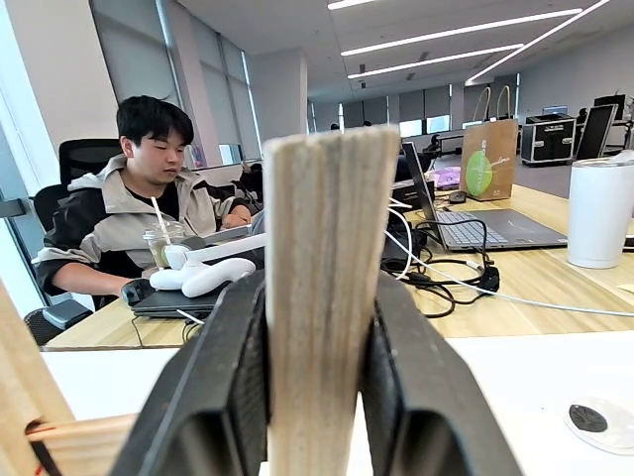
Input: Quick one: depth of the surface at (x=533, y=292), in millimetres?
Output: approximately 463mm
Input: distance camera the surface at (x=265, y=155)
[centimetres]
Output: approximately 6.1cm
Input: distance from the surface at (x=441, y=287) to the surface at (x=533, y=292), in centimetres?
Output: approximately 13.0cm
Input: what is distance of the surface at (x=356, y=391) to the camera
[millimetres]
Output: approximately 74mm
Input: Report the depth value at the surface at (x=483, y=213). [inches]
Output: approximately 35.0in
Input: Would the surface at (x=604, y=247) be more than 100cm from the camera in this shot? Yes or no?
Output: no
